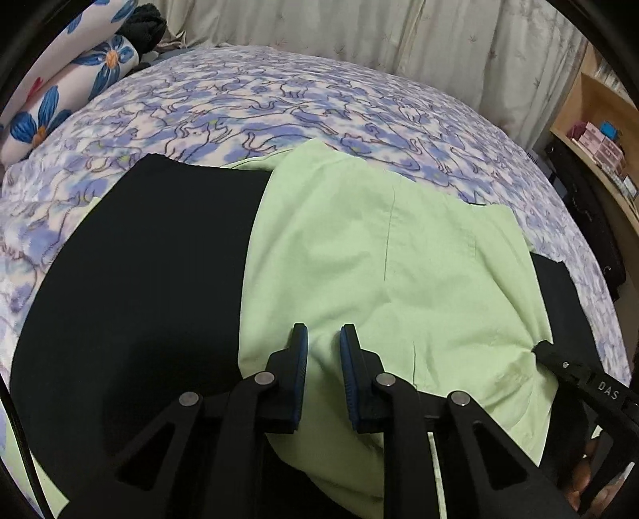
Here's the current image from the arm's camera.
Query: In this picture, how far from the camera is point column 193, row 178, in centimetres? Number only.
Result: 16.4
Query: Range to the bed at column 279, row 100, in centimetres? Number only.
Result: 34.0
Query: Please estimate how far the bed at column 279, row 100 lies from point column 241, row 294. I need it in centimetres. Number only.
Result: 37.1
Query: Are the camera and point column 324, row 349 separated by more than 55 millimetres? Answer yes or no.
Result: yes
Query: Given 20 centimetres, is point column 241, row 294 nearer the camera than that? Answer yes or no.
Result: yes
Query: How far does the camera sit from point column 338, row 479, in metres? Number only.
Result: 0.082
